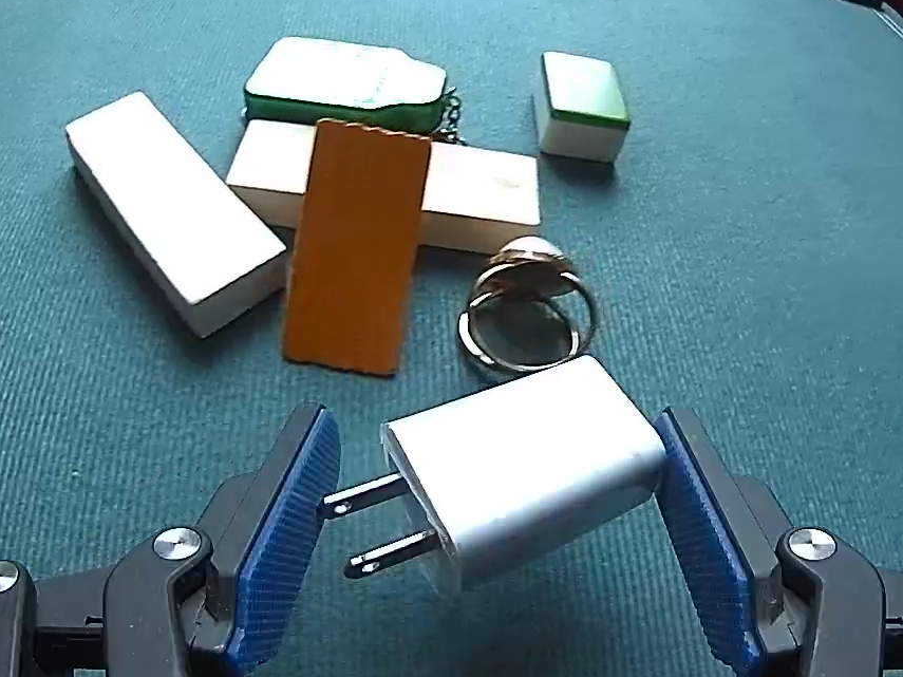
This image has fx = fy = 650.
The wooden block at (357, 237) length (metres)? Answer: 0.059
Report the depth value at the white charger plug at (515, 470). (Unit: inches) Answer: 4.1
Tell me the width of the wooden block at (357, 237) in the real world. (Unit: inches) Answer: 1.2
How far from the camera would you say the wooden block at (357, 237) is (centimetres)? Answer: 15.7
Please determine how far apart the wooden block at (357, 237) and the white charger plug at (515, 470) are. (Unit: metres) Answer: 0.076
